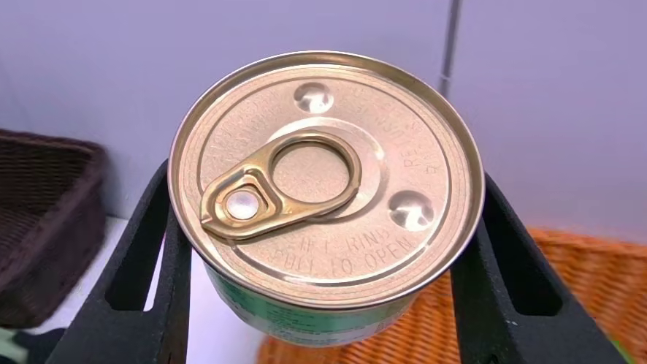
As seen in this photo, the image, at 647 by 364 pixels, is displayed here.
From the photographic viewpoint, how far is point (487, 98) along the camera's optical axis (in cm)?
33.2

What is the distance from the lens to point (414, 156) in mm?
118

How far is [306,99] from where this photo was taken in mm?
126

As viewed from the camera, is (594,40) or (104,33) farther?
(104,33)

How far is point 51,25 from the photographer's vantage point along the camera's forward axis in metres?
0.382

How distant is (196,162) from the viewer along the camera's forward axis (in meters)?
0.114

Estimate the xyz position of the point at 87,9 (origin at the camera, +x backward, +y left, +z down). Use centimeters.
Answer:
(-36.2, 18.9, -13.8)

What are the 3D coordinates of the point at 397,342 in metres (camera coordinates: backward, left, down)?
(-0.386, -0.058, 0.128)

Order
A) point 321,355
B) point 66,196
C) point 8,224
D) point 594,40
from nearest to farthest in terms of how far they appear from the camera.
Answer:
1. point 594,40
2. point 321,355
3. point 66,196
4. point 8,224

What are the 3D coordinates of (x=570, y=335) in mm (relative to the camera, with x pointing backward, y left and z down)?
(-90, -44, 28)

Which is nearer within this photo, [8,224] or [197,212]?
[197,212]

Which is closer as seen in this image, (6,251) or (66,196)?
(66,196)

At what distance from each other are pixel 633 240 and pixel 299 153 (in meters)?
0.355

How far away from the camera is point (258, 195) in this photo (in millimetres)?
108

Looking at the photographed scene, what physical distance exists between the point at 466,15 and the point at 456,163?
214mm

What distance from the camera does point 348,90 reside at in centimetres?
12.9

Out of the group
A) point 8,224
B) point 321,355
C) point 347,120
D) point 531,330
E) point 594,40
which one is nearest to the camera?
point 531,330

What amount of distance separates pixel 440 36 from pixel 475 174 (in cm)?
22.1

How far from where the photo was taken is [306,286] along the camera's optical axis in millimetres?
99

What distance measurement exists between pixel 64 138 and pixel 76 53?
0.112 metres

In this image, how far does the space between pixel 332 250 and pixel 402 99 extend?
0.155 feet

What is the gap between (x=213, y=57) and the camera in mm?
363

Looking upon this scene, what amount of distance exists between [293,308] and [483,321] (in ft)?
0.129
